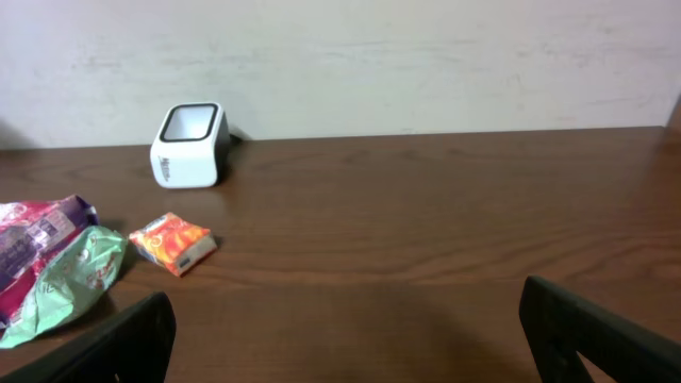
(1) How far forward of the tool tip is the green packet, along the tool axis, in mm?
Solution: Around 172 millimetres forward.
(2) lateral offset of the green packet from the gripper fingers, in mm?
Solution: 231 millimetres to the left, approximately.
